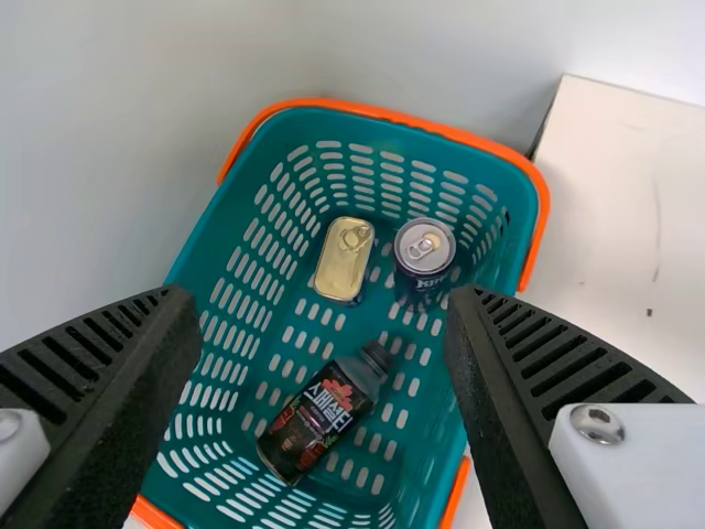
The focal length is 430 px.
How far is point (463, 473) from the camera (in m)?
0.276
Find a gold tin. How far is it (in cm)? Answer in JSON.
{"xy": [343, 258], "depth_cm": 50.0}
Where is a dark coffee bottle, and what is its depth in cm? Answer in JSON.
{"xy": [322, 420], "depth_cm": 42.5}
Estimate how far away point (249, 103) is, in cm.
50.1
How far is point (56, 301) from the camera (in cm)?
37.3
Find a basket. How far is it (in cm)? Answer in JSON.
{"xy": [258, 209], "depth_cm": 42.7}
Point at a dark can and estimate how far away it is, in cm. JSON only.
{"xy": [424, 251], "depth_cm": 38.4}
